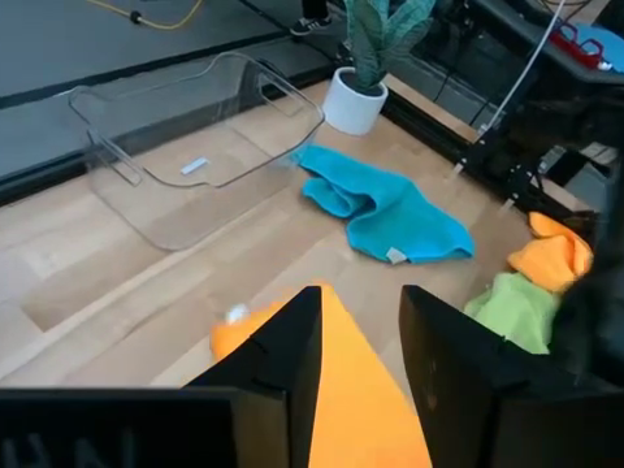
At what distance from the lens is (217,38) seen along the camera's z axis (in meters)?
2.667

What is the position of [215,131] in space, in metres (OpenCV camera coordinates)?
(-0.140, -0.147, 0.610)

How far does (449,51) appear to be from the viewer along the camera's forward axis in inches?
128.68

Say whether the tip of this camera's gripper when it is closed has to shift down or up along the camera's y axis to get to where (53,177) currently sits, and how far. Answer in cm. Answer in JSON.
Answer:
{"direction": "up", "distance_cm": 8.1}

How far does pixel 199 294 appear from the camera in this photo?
1.403ft

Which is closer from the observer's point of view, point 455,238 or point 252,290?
point 252,290

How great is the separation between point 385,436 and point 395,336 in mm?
113

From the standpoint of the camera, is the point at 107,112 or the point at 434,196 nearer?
the point at 107,112

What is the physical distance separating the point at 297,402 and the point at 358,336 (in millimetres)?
399

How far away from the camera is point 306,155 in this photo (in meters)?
0.622

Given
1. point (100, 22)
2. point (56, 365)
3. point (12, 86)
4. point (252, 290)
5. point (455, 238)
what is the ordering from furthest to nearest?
point (100, 22) → point (12, 86) → point (455, 238) → point (252, 290) → point (56, 365)

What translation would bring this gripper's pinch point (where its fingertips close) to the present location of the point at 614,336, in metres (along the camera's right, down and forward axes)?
(0.190, 0.048, 0.165)

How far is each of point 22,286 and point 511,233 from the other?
663 millimetres

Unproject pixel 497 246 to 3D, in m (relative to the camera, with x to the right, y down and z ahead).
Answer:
(0.286, 0.019, 0.644)

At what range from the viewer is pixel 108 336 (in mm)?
371

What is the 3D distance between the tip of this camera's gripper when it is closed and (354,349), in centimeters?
34.9

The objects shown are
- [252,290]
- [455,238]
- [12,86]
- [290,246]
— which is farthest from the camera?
[12,86]

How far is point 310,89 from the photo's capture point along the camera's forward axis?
0.784m

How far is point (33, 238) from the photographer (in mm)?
409

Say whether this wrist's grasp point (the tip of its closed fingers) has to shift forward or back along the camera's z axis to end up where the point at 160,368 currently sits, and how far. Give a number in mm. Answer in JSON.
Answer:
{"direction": "forward", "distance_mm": 258}

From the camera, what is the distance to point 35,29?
2130 mm

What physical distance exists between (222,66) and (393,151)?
0.319 m

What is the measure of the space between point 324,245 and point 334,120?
0.917 feet

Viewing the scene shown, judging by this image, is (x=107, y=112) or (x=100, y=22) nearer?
(x=107, y=112)

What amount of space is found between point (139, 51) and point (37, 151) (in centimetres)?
100.1

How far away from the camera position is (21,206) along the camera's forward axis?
42.9 cm

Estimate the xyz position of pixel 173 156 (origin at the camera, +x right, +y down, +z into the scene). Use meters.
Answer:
(-0.179, -0.100, 0.547)
